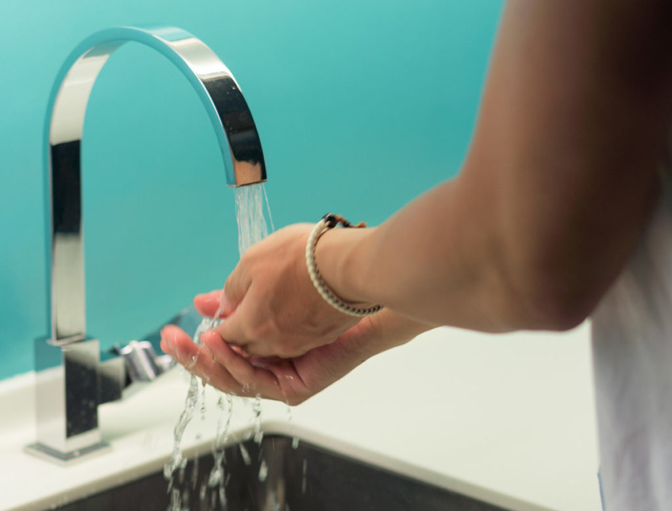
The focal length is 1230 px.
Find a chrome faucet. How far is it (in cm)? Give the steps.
Location: (63, 211)
Endpoints: (40, 454), (171, 27)
Apparent size = √((171 - 40)² + (454 - 27)²) = 447 px
Physical size ≈ 35.8 cm
Depth = focal length · physical size / apparent size = 1230 · 35.8 / 447 = 98.5 cm
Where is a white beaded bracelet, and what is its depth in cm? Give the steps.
Location: (315, 272)
Endpoints: (319, 221), (344, 312)
Apparent size = √((344 - 319)² + (312 - 221)²) = 94 px
Physical size ≈ 6.3 cm
Depth = focal length · physical size / apparent size = 1230 · 6.3 / 94 = 82.4 cm
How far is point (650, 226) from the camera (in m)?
0.683
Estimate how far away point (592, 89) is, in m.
0.604
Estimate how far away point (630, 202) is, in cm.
63.2
